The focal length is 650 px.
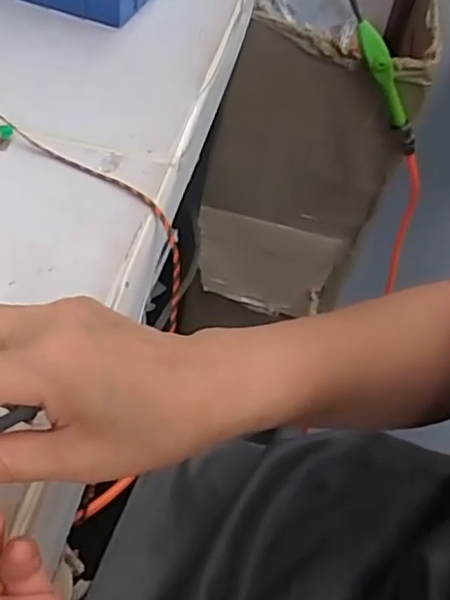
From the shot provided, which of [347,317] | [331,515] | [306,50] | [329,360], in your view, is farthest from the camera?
[306,50]

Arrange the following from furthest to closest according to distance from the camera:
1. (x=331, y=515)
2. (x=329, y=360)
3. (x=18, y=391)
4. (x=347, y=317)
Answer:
(x=331, y=515) > (x=347, y=317) > (x=329, y=360) > (x=18, y=391)

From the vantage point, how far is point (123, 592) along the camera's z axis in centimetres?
51.7

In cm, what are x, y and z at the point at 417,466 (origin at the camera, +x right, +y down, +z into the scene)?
(14.3, 12.3, 50.1)

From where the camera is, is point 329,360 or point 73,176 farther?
point 73,176

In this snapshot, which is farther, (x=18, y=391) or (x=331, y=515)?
(x=331, y=515)

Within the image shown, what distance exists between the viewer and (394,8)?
1037 millimetres

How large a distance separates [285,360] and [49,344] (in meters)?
0.115

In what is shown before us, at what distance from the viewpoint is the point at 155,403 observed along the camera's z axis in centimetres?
26.1

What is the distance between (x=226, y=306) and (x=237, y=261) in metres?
0.086

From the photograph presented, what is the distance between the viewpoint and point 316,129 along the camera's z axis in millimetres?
793

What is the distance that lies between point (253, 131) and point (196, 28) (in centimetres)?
21.4

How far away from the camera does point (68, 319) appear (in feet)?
0.843

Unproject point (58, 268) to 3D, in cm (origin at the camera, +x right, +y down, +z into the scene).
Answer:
(-10.4, -2.0, 40.4)

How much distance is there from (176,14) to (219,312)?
54.5 centimetres

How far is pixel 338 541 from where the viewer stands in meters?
0.475

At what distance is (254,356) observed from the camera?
0.302 m

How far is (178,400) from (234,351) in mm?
44

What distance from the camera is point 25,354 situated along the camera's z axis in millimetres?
243

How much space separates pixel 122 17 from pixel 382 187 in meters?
0.456

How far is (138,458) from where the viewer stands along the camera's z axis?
262 mm

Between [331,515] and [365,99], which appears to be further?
[365,99]

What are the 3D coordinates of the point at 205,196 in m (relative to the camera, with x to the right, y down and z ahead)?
(-0.028, -0.147, 0.918)
